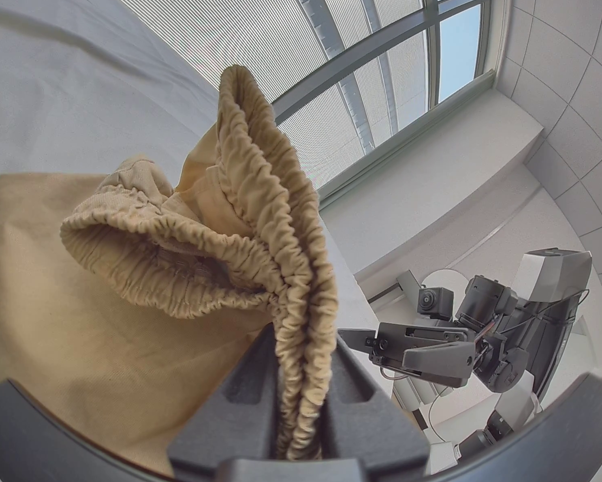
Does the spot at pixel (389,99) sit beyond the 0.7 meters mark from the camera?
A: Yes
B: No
A
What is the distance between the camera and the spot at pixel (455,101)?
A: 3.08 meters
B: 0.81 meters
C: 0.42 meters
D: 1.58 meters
D
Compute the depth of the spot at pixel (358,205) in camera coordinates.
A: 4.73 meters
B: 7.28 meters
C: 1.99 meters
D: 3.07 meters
C
